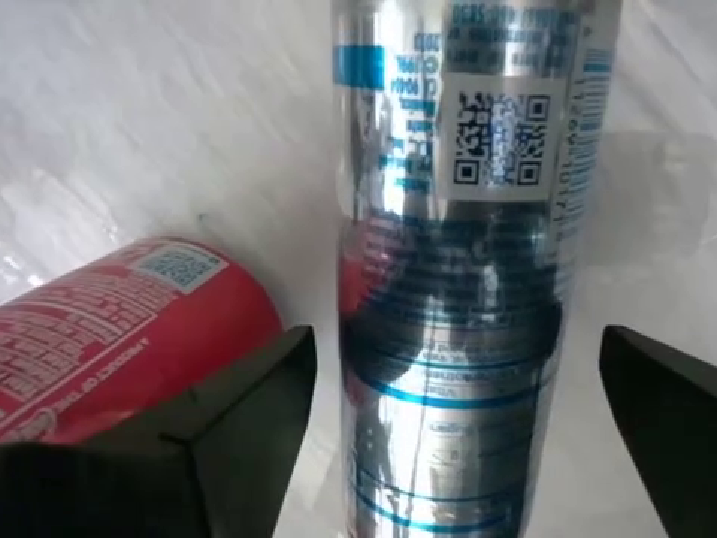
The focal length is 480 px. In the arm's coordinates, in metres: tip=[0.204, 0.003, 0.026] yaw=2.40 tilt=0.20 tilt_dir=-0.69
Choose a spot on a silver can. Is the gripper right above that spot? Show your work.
Silver can: at (451, 284)
Where the gripper would land: (464, 350)
Gap right in the picture ≈ -0.001 m
Gap up in the picture ≈ 0.023 m
Picture right, in the arm's axes = (cos(yaw), sin(yaw)) = (cos(2.40), sin(2.40)) = (-0.737, 0.675)
Picture up, in the arm's axes = (-sin(yaw), cos(yaw)) = (-0.675, -0.737)
Move = gap right × picture right + gap up × picture up = -0.001 × (-0.737, 0.675) + 0.023 × (-0.675, -0.737) = (-0.015, -0.018) m
Target = tip + move = (0.204, 0.003) + (-0.015, -0.018) = (0.189, -0.015) m
Distance to move = √((-0.015)² + (-0.018)²) = 0.023 m
Lined up (within 0.02 m)? 0.023 ≥ 0.02, so no
